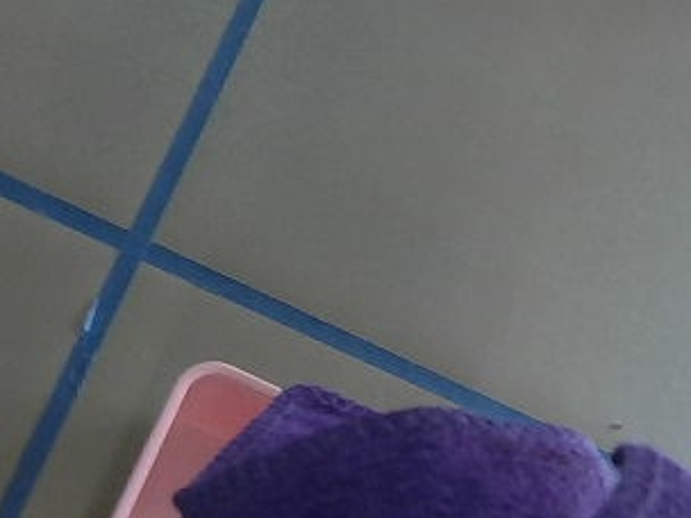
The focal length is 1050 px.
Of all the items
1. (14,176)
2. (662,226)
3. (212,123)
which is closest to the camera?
(14,176)

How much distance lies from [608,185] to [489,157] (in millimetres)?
71

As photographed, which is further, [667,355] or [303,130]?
[667,355]

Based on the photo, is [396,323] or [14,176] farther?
[396,323]

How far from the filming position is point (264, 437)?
16.4 cm

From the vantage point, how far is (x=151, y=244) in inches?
19.07

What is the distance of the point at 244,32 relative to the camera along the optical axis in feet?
1.707

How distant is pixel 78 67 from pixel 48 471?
0.180 meters

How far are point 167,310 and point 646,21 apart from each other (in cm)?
31.9

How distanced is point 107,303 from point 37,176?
6.2cm

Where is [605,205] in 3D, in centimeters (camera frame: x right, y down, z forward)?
(14.1, -2.9, 56.5)

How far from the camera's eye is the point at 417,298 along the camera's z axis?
51.9cm

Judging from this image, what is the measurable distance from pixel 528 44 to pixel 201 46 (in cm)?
17.6

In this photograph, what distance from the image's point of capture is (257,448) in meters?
0.161

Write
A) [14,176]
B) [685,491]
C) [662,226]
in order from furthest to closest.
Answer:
1. [662,226]
2. [14,176]
3. [685,491]

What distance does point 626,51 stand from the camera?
59.0 cm

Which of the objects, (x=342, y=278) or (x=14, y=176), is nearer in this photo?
(x=14, y=176)

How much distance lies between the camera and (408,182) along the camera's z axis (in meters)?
0.531

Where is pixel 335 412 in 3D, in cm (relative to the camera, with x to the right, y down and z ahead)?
(-0.2, 2.4, 16.6)

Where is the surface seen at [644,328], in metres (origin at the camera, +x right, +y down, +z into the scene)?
(0.161, 0.037, 0.557)

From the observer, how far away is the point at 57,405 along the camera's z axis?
1.498 ft

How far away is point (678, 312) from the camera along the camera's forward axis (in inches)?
22.26

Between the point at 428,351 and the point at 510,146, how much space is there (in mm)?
120
